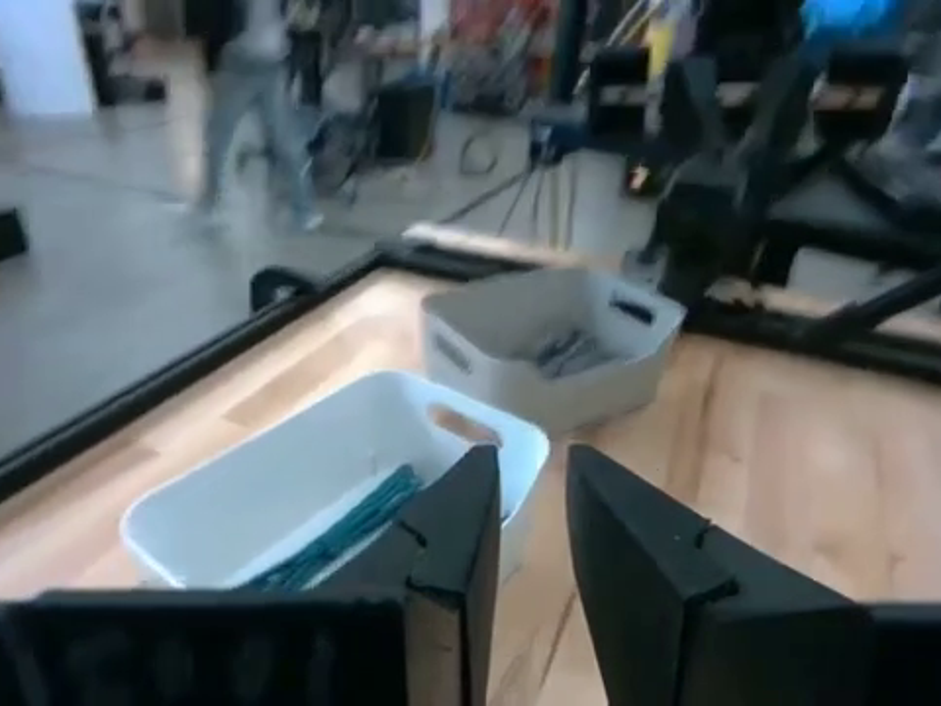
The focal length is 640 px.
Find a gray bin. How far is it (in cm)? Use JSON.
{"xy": [508, 383], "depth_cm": 46.6}
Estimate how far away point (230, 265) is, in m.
3.09
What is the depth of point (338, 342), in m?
0.66
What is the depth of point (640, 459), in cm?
51.9
